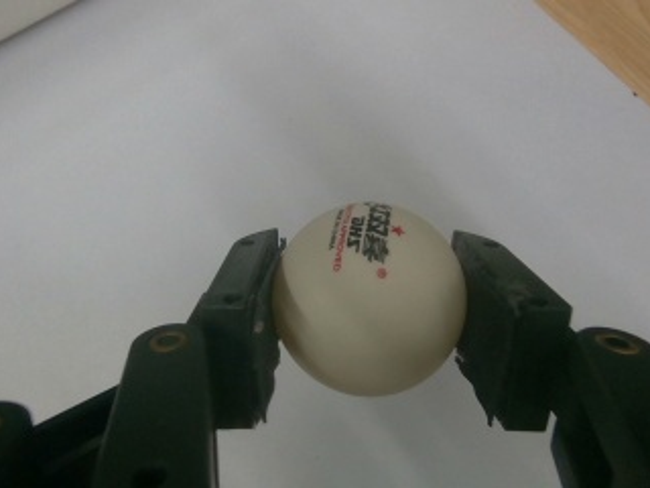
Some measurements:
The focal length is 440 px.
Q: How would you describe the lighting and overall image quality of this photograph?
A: The lighting is dim and flat, and the image is slightly soft and grainy.
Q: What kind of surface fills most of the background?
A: A plain white surface
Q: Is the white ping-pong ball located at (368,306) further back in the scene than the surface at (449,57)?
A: No.
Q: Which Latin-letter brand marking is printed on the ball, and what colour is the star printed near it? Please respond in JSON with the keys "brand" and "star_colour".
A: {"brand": "DHS", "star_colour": "red"}
